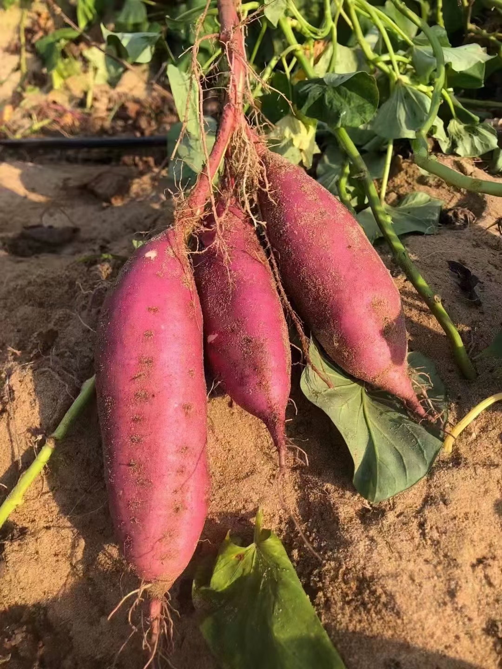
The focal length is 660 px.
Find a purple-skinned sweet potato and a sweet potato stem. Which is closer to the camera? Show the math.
Purple-skinned sweet potato: at (155, 411), depth ≈ 34.9 cm
Sweet potato stem: at (386, 219), depth ≈ 41.4 cm
Compare the depths: 34.9 < 41.4
Closer: purple-skinned sweet potato
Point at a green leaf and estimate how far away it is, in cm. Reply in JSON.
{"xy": [378, 426], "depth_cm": 37.2}
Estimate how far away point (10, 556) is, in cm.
36.2
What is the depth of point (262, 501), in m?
0.365
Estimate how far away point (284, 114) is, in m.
0.479
